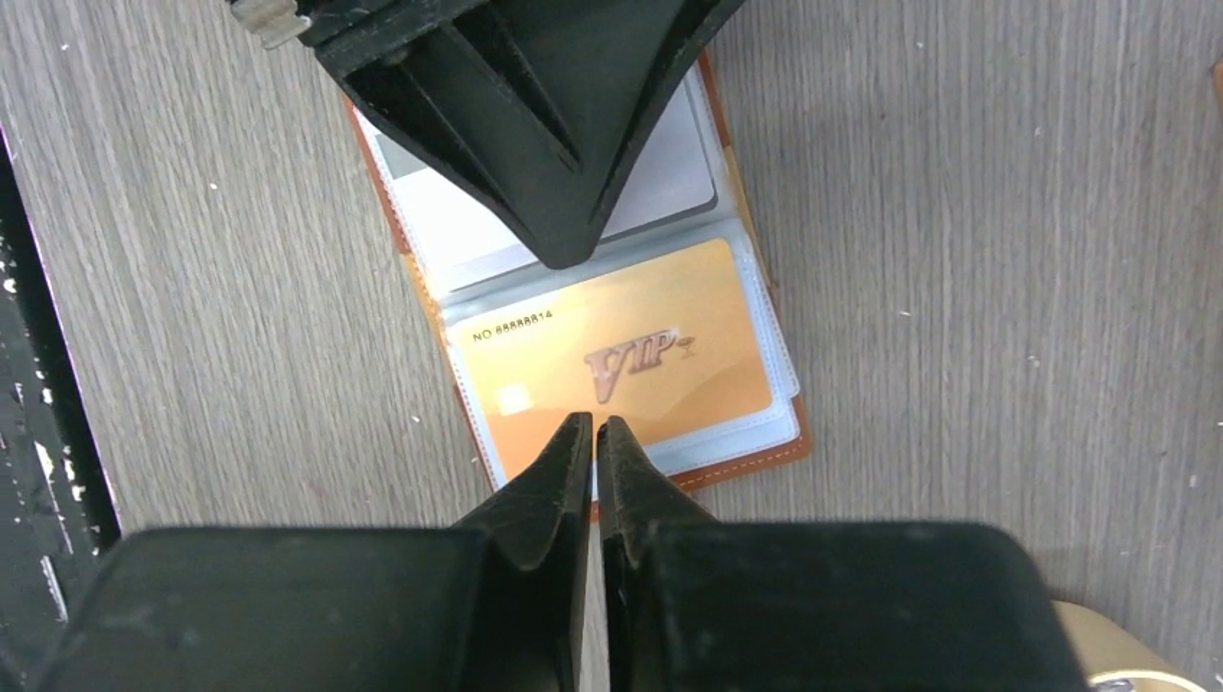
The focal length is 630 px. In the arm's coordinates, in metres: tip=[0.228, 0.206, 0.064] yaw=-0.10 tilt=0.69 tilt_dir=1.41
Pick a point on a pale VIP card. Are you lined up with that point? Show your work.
Pale VIP card: at (630, 345)
Where the gripper would land if it went straight down: (587, 389)
Gap right in the picture ≈ 0.014 m
Gap up in the picture ≈ 0.013 m
Picture right, in the arm's axes = (cos(yaw), sin(yaw)) = (cos(-0.10), sin(-0.10)) = (0.995, -0.100)
Picture up, in the arm's axes = (-sin(yaw), cos(yaw)) = (0.100, 0.995)
Move = gap right × picture right + gap up × picture up = 0.014 × (0.995, -0.100) + 0.013 × (0.100, 0.995) = (0.015, 0.012) m
Target = tip + move = (0.228, 0.206) + (0.015, 0.012) = (0.243, 0.218) m
Distance to move = √(0.015² + 0.012²) = 0.019 m
Lined up (within 0.02 m)? 0.019 < 0.02, so yes
